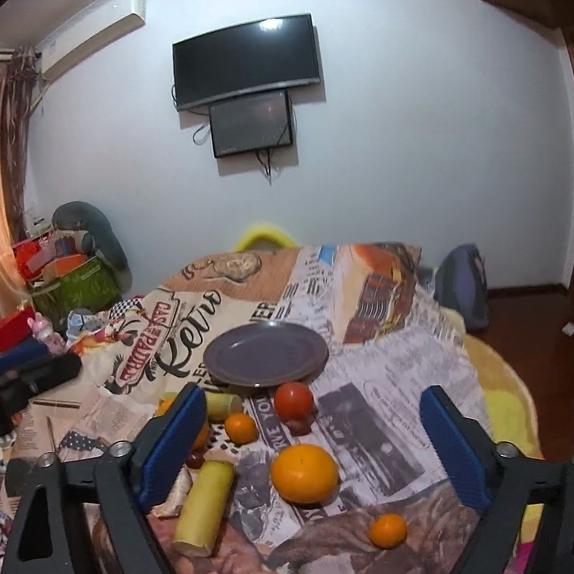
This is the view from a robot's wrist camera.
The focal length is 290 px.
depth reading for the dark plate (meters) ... 0.464
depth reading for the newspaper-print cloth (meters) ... 0.179
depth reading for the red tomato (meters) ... 0.329
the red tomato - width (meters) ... 0.047
